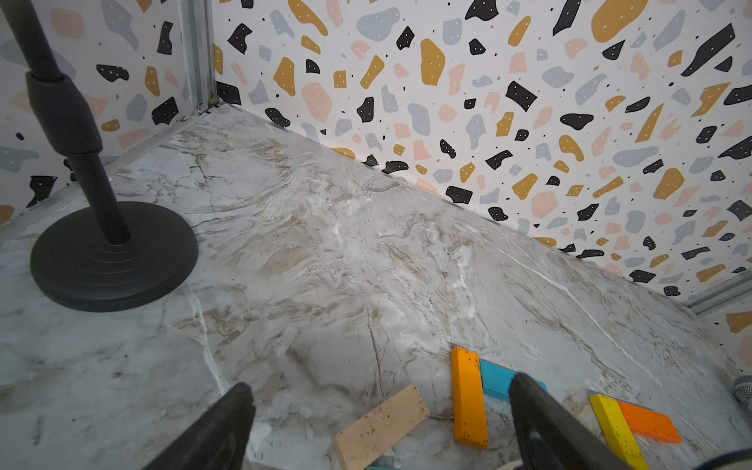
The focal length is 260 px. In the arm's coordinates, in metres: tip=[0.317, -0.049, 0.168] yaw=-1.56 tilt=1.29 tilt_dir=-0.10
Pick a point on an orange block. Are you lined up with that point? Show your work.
Orange block: at (471, 428)
Going straight down, the gripper lands at: (296, 467)
Gap right in the image ~ 0.156 m
Gap up in the image ~ 0.032 m
Image right, in the arm's axes = (cos(yaw), sin(yaw)) = (cos(-1.56), sin(-1.56)) = (0.011, -1.000)
Image up, in the arm's axes = (-sin(yaw), cos(yaw)) = (1.000, 0.011)
Move = gap right * image right + gap up * image up = 0.156 * (0.011, -1.000) + 0.032 * (1.000, 0.011) = (0.034, -0.156) m
New position = tip + move = (0.317, -0.049) + (0.034, -0.156) = (0.351, -0.205) m
Distance to move = sqrt(0.034**2 + (-0.156)**2) = 0.160 m
Lined up (within 0.02 m)? 0.160 >= 0.02, so no
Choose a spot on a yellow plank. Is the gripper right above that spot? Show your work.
Yellow plank: at (620, 438)
Going straight down, the gripper lands at: (296, 467)
Gap right in the image ~ 0.360 m
Gap up in the image ~ 0.038 m
Image right, in the arm's axes = (cos(yaw), sin(yaw)) = (cos(-1.56), sin(-1.56)) = (0.011, -1.000)
Image up, in the arm's axes = (-sin(yaw), cos(yaw)) = (1.000, 0.011)
Move = gap right * image right + gap up * image up = 0.360 * (0.011, -1.000) + 0.038 * (1.000, 0.011) = (0.042, -0.360) m
New position = tip + move = (0.317, -0.049) + (0.042, -0.360) = (0.359, -0.409) m
Distance to move = sqrt(0.042**2 + (-0.360)**2) = 0.362 m
Lined up (within 0.02 m)? 0.362 >= 0.02, so no
